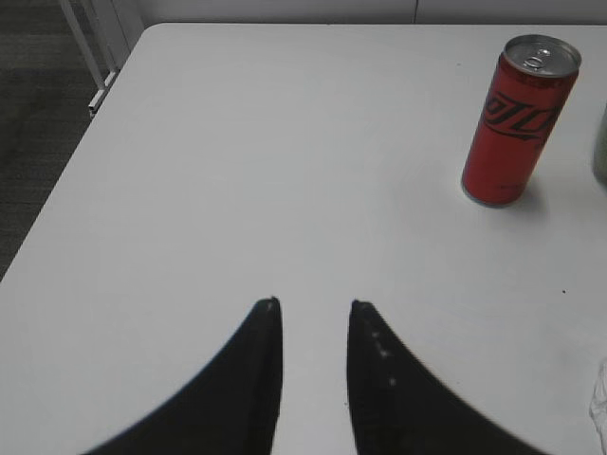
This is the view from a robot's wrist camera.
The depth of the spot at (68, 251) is 41.8 cm.
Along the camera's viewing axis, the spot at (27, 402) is 33.7 cm out.
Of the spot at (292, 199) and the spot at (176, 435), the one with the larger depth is the spot at (292, 199).
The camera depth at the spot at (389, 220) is 41.8 cm.
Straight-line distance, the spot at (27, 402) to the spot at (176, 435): 34.3 cm.
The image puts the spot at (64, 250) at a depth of 41.9 cm.
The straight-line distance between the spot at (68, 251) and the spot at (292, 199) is 20.5 cm.
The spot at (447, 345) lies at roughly 34.3 cm from the camera.
